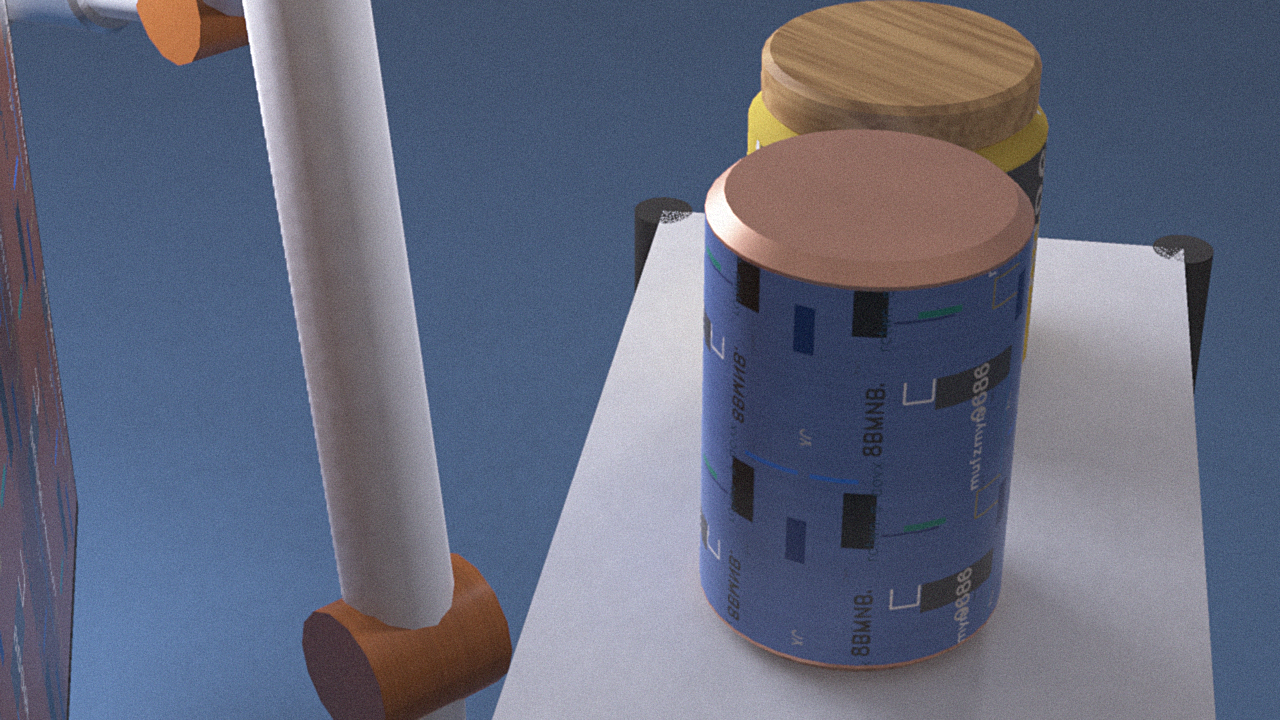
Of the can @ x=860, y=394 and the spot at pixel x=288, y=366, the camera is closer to the can @ x=860, y=394.
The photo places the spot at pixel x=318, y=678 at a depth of 1026 mm.
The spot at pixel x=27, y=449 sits 956 mm from the camera.
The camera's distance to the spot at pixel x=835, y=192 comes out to 540 mm.
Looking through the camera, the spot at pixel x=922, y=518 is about 543 mm away.
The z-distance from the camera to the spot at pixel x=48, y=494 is 1024 mm.
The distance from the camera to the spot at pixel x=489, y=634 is 1015 mm.
